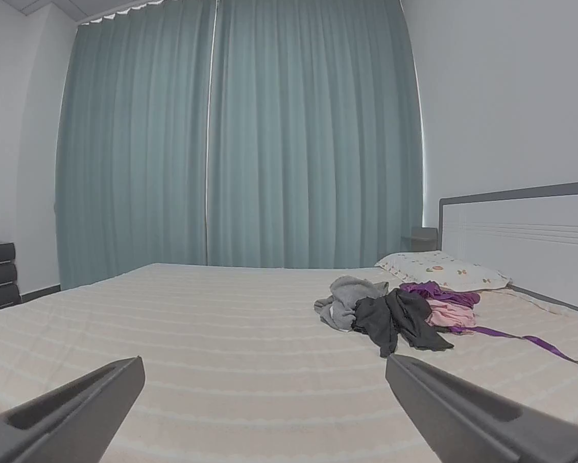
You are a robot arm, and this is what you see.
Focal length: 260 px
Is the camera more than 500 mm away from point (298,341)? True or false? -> True.
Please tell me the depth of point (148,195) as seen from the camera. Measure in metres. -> 1.980 m.
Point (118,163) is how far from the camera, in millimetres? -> 1967 mm.
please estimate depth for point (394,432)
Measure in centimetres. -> 32.7 cm.
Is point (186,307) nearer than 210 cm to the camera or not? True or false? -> True.
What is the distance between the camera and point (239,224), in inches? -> 78.3 in.
